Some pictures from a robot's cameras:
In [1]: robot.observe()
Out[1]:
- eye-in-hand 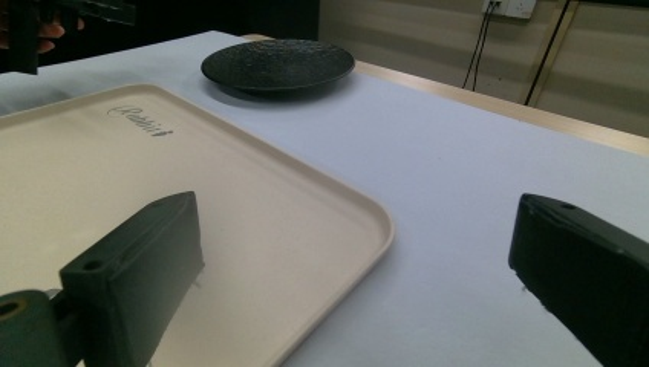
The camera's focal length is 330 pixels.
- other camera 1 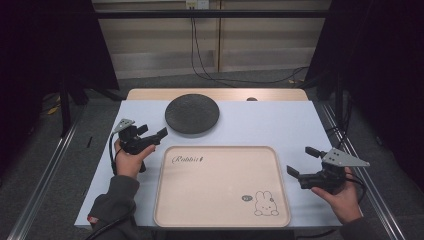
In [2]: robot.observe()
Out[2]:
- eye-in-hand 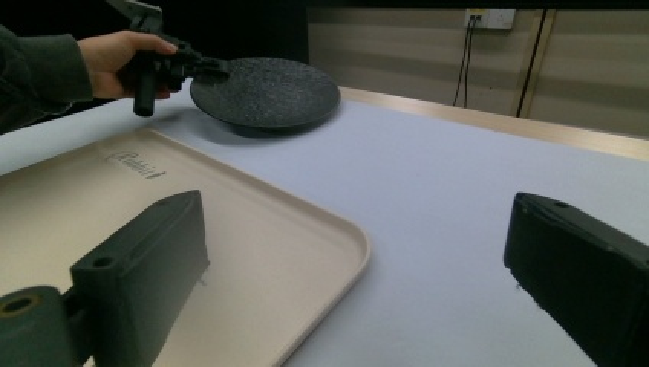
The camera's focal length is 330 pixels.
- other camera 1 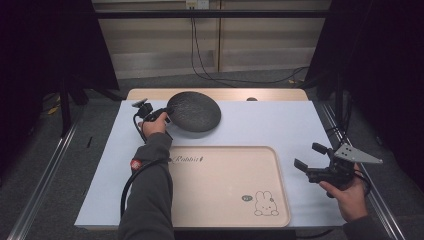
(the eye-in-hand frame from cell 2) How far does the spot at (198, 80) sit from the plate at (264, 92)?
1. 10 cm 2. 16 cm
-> 1.
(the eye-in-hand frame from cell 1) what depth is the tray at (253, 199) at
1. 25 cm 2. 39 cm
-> 1.
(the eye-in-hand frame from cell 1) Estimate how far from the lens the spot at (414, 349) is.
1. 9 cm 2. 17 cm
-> 2.
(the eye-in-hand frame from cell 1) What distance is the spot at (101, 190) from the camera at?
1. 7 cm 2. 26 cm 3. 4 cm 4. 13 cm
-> 2.
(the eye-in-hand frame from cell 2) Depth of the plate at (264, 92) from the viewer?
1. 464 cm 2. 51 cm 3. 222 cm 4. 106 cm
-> 2.
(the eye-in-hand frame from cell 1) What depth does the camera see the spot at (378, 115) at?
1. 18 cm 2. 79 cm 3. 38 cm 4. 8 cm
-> 3.
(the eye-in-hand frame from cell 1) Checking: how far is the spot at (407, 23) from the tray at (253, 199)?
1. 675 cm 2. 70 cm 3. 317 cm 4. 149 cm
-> 4.
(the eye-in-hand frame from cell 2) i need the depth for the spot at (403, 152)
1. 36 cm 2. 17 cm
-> 1.
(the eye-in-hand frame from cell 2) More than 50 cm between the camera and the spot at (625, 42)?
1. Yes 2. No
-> 1.
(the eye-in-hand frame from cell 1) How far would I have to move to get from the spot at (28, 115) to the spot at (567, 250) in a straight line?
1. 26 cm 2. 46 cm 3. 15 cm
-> 2.
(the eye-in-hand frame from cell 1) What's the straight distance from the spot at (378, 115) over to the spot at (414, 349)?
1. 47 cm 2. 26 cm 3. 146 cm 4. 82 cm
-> 2.
